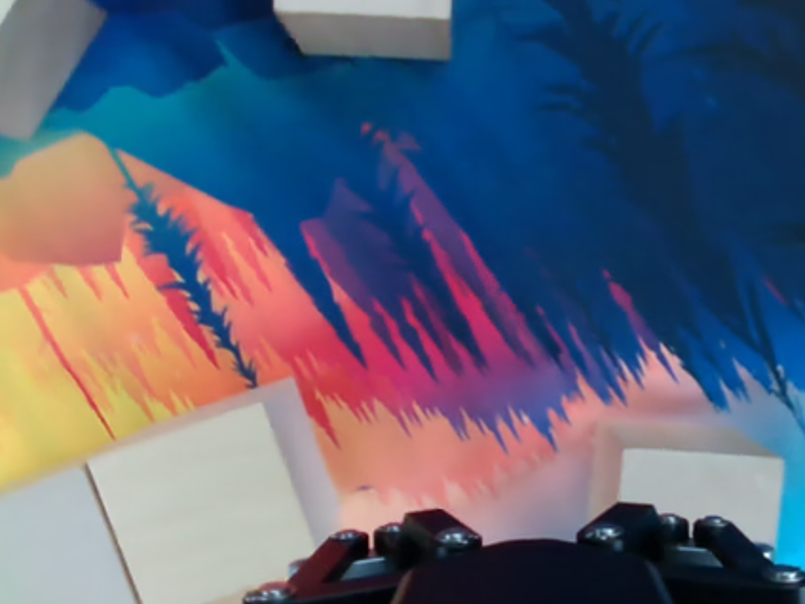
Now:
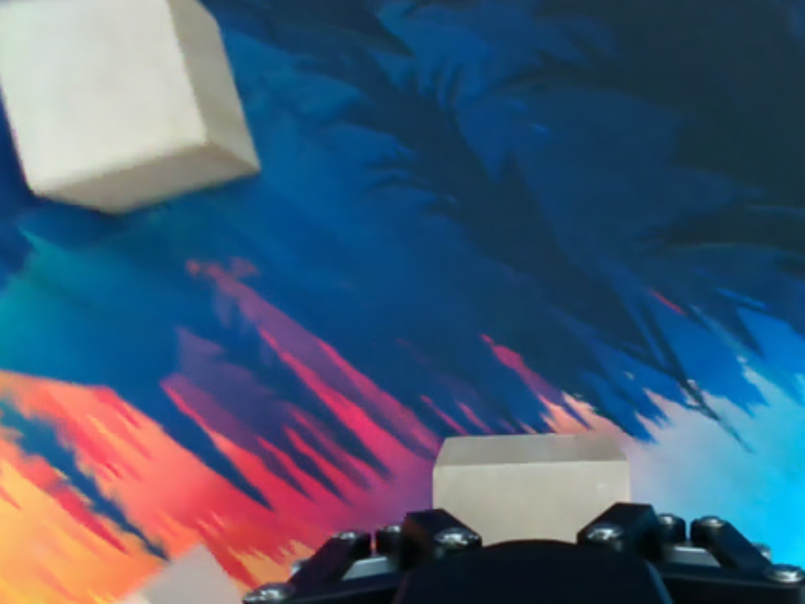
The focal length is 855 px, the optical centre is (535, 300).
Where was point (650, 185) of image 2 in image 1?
[791, 180]
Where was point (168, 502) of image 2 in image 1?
[272, 332]
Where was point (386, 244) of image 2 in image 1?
[543, 160]
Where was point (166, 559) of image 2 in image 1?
[254, 383]
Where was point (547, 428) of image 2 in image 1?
[639, 369]
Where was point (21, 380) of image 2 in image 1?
[167, 180]
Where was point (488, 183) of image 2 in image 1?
[650, 134]
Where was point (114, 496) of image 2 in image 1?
[224, 312]
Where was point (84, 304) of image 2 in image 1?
[251, 129]
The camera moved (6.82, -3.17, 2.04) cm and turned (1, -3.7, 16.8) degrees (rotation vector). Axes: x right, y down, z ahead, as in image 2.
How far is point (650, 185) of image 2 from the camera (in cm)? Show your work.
Same point in image 1: (791, 180)
Lens distortion: small
Without the rotation = (791, 180) rotated by (-1, 3.7, -16.8) degrees = (806, 115)
Disparity in x = 806 − 650 = 156 px
Pixels from centre = 806 − 535 = 271 px
Depth = (focal length × move right − pixels from centre × move ahead) / disparity = (855 × 6.82 − 271 × 2.04) / 156 = (5831.1 − 552.84) / 156 = 5278.26 / 156 = 33.8 cm
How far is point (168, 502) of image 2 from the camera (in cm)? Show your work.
Same point in image 1: (272, 332)
Lens distortion: small
Without the rotation = (272, 332) rotated by (-1, 3.7, -16.8) degrees = (352, 412)
Disparity in x = 352 − 168 = 184 px
Pixels from centre = 352 − 535 = -183 px
Depth = (focal length × move right − pixels from centre × move ahead) / disparity = (855 × 6.82 − (-183) × 2.04) / 184 = (5831.1 − (-373.32)) / 184 = 6204.42 / 184 = 33.7 cm
